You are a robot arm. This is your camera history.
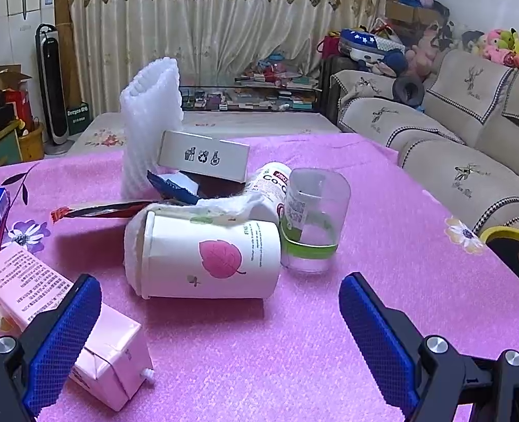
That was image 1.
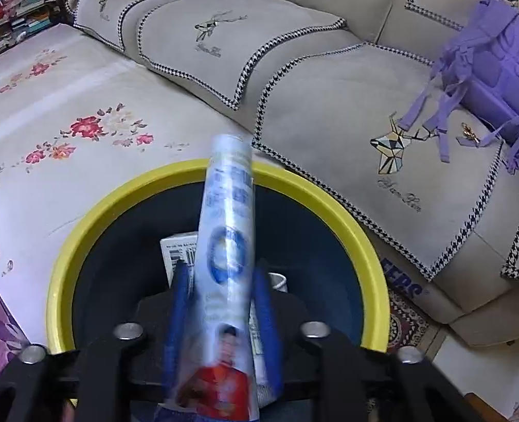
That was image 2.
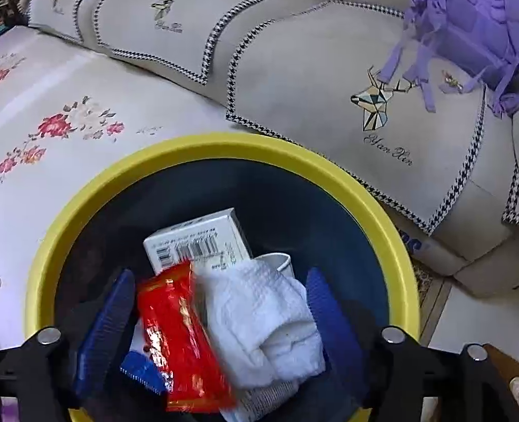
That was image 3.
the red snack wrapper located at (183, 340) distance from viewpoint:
19.4 centimetres.
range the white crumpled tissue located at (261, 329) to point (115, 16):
105.5 centimetres.
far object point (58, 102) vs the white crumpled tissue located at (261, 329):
Point (58, 102).
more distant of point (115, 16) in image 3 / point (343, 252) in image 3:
Point (115, 16) in image 3.
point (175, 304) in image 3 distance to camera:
20.3 centimetres.
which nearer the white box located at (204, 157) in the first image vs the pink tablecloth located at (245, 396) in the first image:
The pink tablecloth.
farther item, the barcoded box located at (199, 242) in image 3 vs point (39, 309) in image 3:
The barcoded box located at (199, 242) in image 3.
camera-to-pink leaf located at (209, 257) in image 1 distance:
18.1 centimetres.
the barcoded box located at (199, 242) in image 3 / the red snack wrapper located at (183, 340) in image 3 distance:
7.1 centimetres.
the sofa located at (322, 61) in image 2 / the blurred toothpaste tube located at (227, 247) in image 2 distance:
78.6 centimetres.
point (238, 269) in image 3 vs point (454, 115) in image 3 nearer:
Point (238, 269) in image 3.
